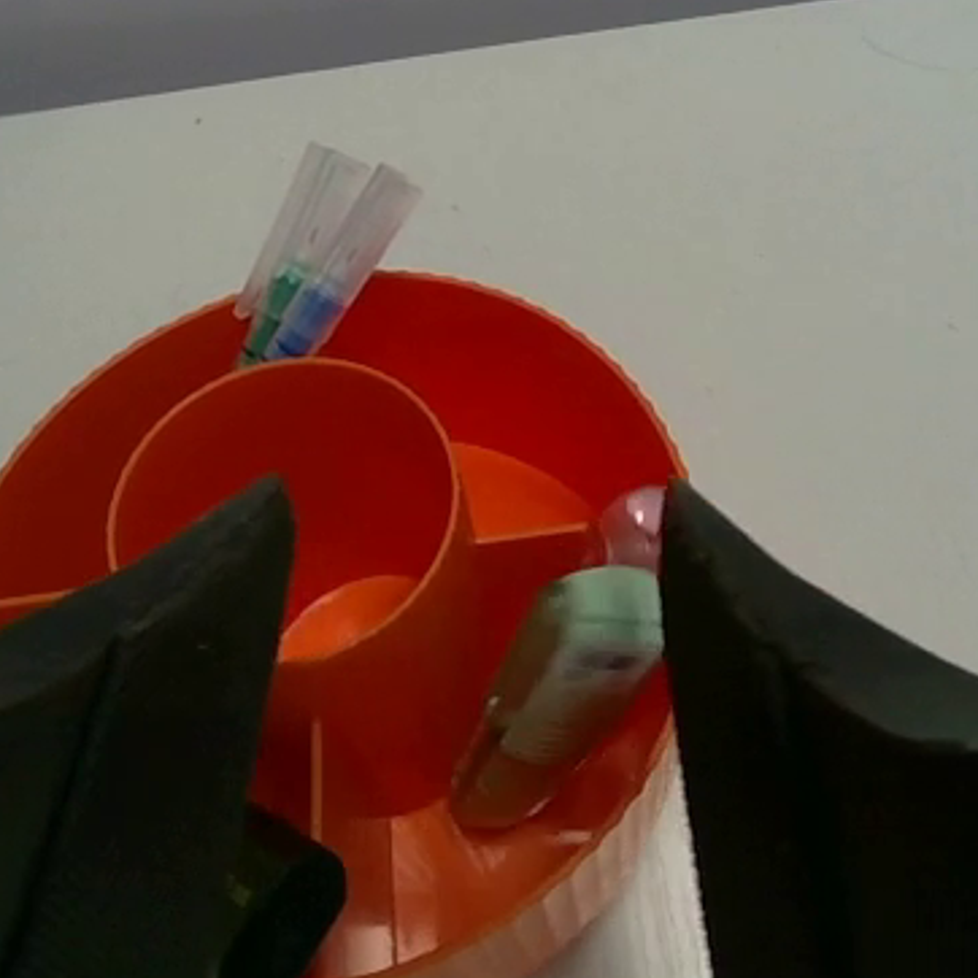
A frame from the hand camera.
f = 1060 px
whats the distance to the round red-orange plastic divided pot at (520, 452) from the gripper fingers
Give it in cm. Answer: 11.3 cm
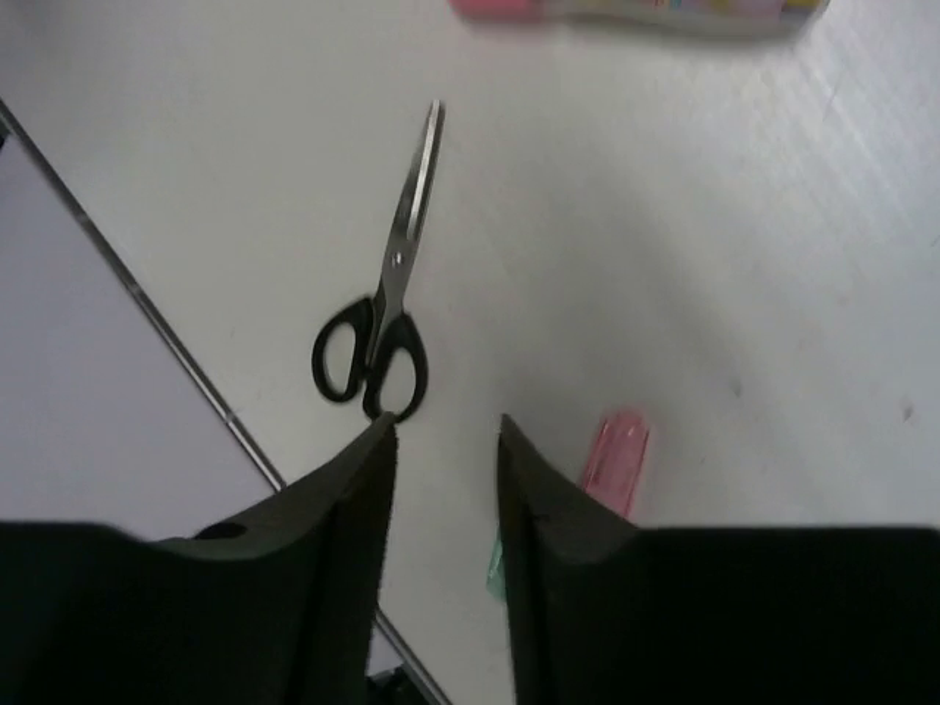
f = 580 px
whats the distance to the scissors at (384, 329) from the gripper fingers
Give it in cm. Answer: 14.6 cm
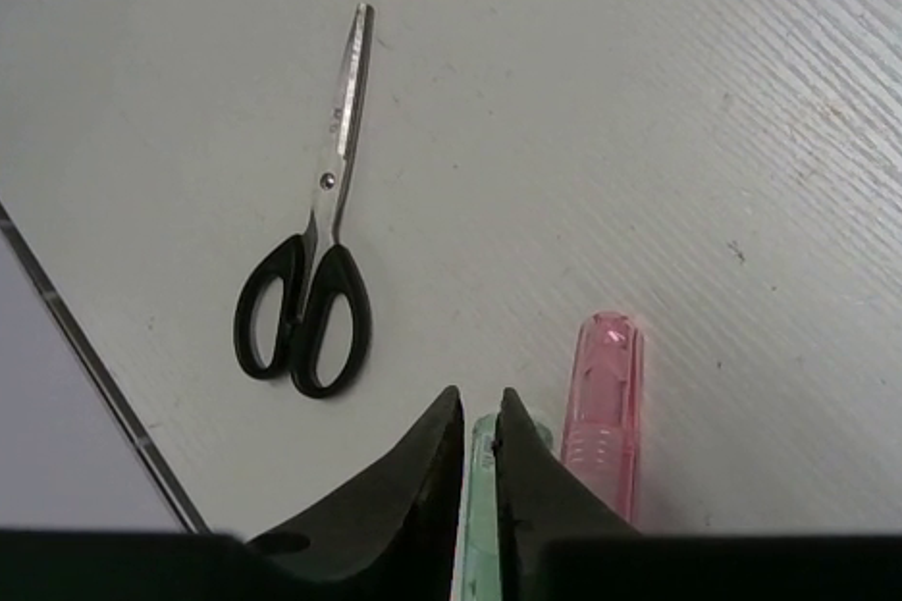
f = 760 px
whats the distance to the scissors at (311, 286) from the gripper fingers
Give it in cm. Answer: 17.3 cm
